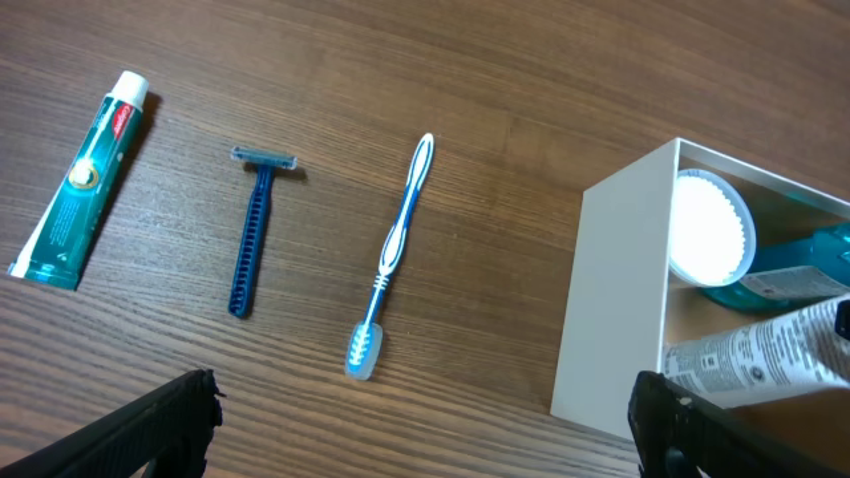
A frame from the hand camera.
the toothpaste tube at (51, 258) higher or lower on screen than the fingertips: higher
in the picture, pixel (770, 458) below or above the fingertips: below
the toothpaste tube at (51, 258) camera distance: 25.8 cm
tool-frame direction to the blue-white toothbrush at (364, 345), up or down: down
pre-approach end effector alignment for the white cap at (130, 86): left by 19.4 cm / up by 3.9 cm
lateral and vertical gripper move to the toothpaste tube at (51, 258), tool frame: left by 22.6 cm / down by 5.1 cm
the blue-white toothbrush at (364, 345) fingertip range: 18.6 cm
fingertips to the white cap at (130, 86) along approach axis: 22.5 cm
